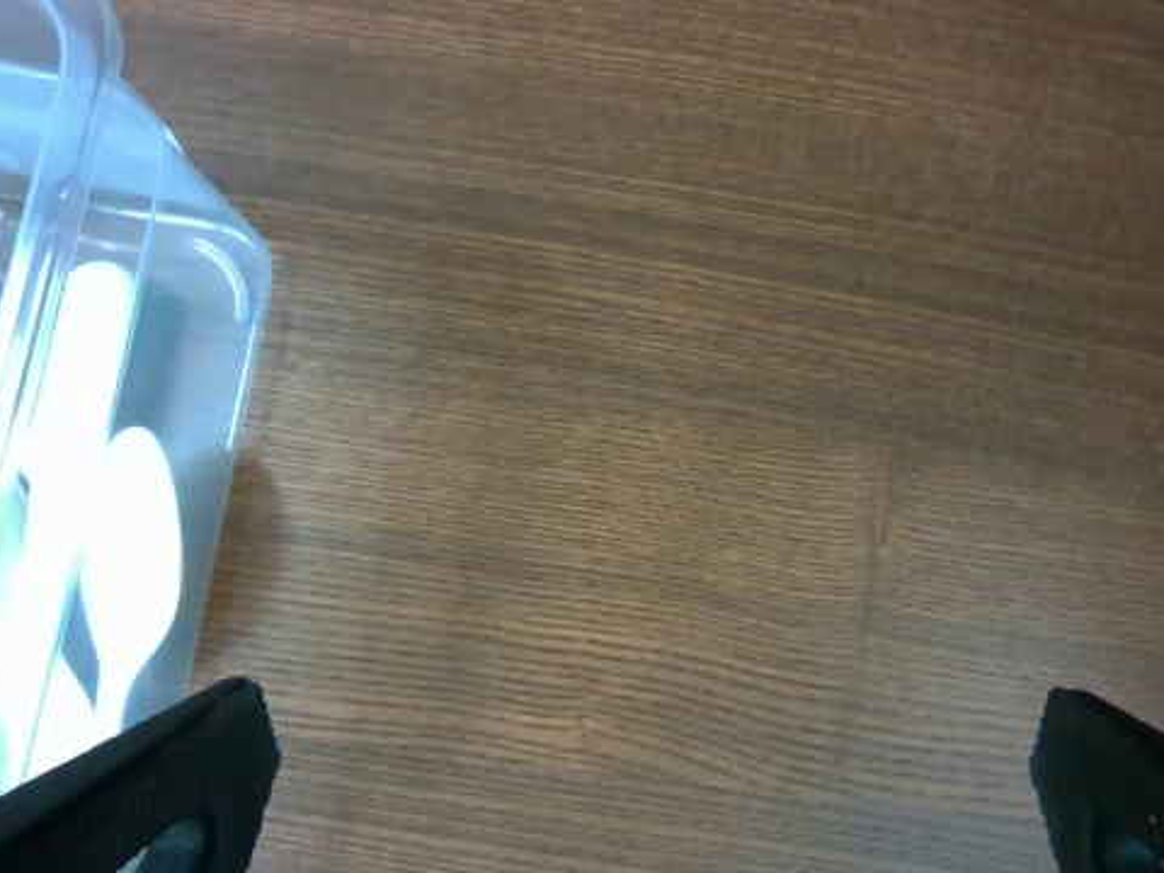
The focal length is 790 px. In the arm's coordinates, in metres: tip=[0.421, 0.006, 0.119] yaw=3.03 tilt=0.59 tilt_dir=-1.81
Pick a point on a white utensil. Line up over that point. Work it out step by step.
White utensil: pixel (134, 534)
Where the gripper would land: (615, 630)
Offset right in the picture: about -0.124 m
Offset up in the picture: about 0.025 m
Picture right, in the arm's axes = (cos(yaw), sin(yaw)) = (cos(3.03), sin(3.03)) = (-0.994, 0.111)
Picture up, in the arm's axes = (-sin(yaw), cos(yaw)) = (-0.111, -0.994)
Move = offset right * picture right + offset up * picture up = -0.124 * (-0.994, 0.111) + 0.025 * (-0.111, -0.994) = (0.120, -0.039) m
Goal = tip + move = (0.421, 0.006) + (0.120, -0.039) = (0.541, -0.033) m
Distance to move = sqrt(0.120^2 + (-0.039)^2) = 0.126 m
Lined up already (within 0.02 m)? 0.126 >= 0.02, so no
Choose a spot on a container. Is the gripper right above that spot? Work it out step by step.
Container: pixel (59, 219)
Where the gripper would land: (615, 630)
Offset right in the picture: about -0.098 m
Offset up in the picture: about 0.076 m
Picture right, in the arm's axes = (cos(yaw), sin(yaw)) = (cos(3.03), sin(3.03)) = (-0.994, 0.111)
Picture up, in the arm's axes = (-sin(yaw), cos(yaw)) = (-0.111, -0.994)
Move = offset right * picture right + offset up * picture up = -0.098 * (-0.994, 0.111) + 0.076 * (-0.111, -0.994) = (0.089, -0.086) m
Goal = tip + move = (0.421, 0.006) + (0.089, -0.086) = (0.510, -0.080) m
Distance to move = sqrt(0.089^2 + (-0.086)^2) = 0.124 m
Lined up (within 0.02 m)? 0.124 >= 0.02, so no
